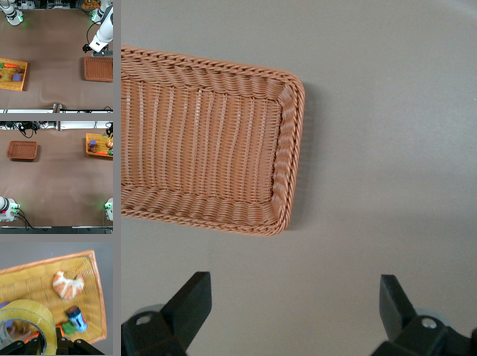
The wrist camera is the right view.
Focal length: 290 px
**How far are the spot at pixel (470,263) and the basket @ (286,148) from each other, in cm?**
about 39.0 cm

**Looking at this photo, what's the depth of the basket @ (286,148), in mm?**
about 443 mm

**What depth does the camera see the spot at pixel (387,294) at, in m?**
about 0.130 m

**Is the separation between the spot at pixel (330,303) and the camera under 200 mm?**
no

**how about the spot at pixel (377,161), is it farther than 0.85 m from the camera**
no

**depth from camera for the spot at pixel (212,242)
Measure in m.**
about 0.510 m

